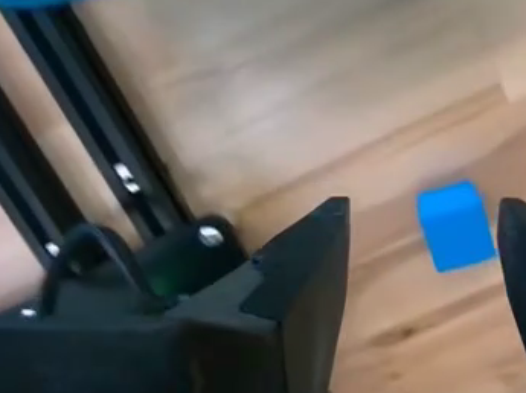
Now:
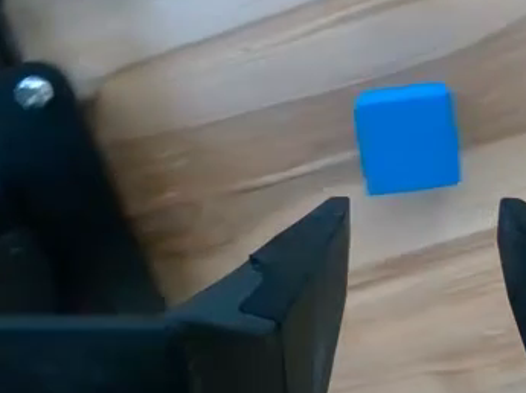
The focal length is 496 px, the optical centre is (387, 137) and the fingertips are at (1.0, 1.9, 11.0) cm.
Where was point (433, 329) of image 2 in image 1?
[487, 348]
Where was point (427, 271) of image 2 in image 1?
[475, 310]
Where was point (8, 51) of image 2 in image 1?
[181, 206]
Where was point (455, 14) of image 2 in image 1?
[478, 133]
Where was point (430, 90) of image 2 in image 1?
[464, 188]
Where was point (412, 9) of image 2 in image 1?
[447, 134]
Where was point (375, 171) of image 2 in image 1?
[438, 250]
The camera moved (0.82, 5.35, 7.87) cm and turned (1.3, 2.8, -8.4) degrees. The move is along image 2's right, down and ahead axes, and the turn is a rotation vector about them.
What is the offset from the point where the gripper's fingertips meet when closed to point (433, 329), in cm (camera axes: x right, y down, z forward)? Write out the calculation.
Match in image 1: (487, 348)
Lens distortion: small
Corrected for the turn = (487, 348) rotated by (-1.3, -2.8, 8.4) degrees = (430, 370)
Parallax in y = 370 - 329 = 41 px
Pixels from centre = 370 - 137 = 233 px
Depth = (focal length * move down - pixels from centre * move ahead) / parallax = (496 * 5.35 - 233 * 7.87) / 41 = (2653.6 - 1833.71) / 41 = 819.89 / 41 = 20.0 cm
Right of the camera = (x - centre x) * depth / focal length = (433 - 387) * 20.0 / 496 = 1.9 cm
Down from the camera = (y - centre y) * depth / focal length = (329 - 137) * 20.0 / 496 = 7.7 cm
Offset = (right, down, depth) - fingertips = (1.9, 7.7, 20.0) - (1.0, 1.9, 11.0) = (0.9, 5.8, 9.0) cm
Would closing now pinch that exact spot? no
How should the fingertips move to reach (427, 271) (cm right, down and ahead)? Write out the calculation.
Match in image 1: (475, 310)
Lens distortion: small
Corrected for the turn = (475, 310) rotated by (-1.3, -2.8, 8.4) degrees = (424, 331)
Parallax in y = 331 - 271 = 60 px
Pixels from centre = 331 - 137 = 194 px
Depth = (focal length * move down - pixels from centre * move ahead) / parallax = (496 * 5.35 - 194 * 7.87) / 60 = (2653.6 - 1526.78) / 60 = 1126.82 / 60 = 18.8 cm
Right of the camera = (x - centre x) * depth / focal length = (427 - 387) * 18.8 / 496 = 1.5 cm
Down from the camera = (y - centre y) * depth / focal length = (271 - 137) * 18.8 / 496 = 5.1 cm
Offset = (right, down, depth) - fingertips = (1.5, 5.1, 18.8) - (1.0, 1.9, 11.0) = (0.5, 3.2, 7.8) cm
Would closing now pinch that exact spot? no
